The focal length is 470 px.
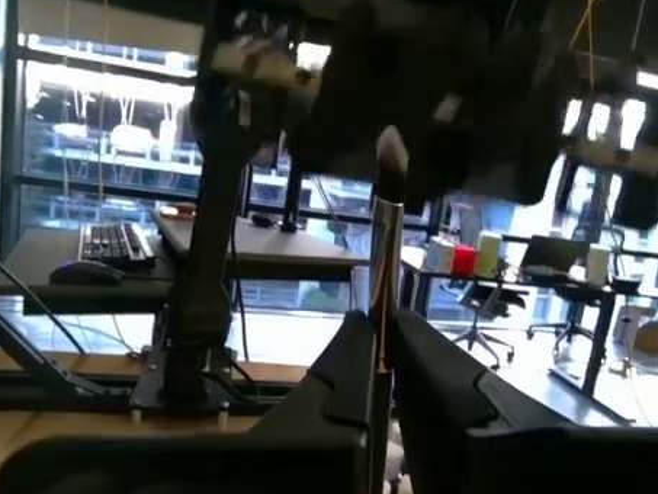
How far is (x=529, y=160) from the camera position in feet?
0.567

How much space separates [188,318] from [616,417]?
9.781 ft

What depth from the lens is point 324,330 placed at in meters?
3.325

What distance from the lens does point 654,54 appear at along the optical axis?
143.39 inches

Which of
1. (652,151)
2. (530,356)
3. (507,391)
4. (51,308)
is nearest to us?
(507,391)

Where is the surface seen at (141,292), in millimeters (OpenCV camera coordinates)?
(-360, 88, 917)

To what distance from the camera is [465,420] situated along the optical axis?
60mm

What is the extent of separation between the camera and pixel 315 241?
4.380ft

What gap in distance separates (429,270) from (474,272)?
0.748 feet

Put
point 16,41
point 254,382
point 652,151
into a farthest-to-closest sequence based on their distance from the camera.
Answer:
point 16,41
point 254,382
point 652,151

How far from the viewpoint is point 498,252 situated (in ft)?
7.628

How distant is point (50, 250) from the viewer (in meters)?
1.098

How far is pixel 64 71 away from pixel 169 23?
755mm

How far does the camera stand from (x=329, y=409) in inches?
2.46

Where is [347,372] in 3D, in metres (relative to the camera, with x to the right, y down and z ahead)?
(0.003, 0.019, 0.073)

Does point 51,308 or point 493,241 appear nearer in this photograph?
point 51,308

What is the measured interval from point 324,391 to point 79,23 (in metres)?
3.690

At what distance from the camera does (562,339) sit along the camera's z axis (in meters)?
3.600

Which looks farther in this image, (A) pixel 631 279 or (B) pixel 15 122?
(B) pixel 15 122

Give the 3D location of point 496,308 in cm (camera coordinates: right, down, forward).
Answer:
(115.0, 42.4, 320.2)

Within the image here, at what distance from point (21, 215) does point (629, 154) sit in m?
3.803

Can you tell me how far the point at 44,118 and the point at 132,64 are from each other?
690 millimetres

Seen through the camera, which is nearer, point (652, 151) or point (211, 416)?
point (652, 151)
